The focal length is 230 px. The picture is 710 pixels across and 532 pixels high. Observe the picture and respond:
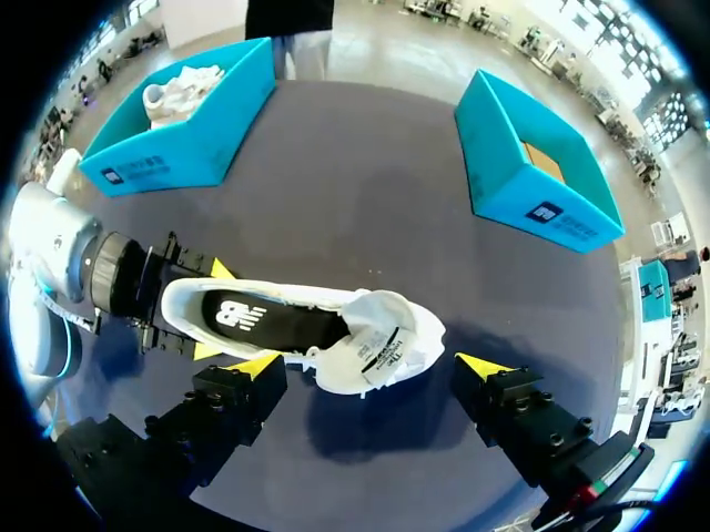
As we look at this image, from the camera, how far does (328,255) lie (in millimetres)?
293

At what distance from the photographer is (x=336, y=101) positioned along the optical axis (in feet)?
1.236

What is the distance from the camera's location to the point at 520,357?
299mm

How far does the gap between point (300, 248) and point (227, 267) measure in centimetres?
10.3

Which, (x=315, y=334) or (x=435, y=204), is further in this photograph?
(x=435, y=204)

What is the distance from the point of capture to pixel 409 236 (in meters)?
0.318

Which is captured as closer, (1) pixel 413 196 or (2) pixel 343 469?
(2) pixel 343 469

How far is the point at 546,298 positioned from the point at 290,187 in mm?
471

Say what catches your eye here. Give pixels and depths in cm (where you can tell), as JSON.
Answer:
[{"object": "black insole", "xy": [266, 320], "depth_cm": 22.7}, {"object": "tongue", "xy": [376, 348]}]

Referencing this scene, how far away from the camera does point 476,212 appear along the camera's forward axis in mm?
341

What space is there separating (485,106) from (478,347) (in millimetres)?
396

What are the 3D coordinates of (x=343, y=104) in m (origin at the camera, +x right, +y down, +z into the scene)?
(-0.054, -0.336, 0.376)

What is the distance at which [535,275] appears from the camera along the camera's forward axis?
0.343 metres

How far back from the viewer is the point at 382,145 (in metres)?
0.357

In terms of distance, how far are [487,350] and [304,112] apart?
516 millimetres

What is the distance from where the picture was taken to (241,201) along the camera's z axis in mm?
293

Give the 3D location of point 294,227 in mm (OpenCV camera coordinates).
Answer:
(-101, -60, 295)

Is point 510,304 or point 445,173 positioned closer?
point 510,304
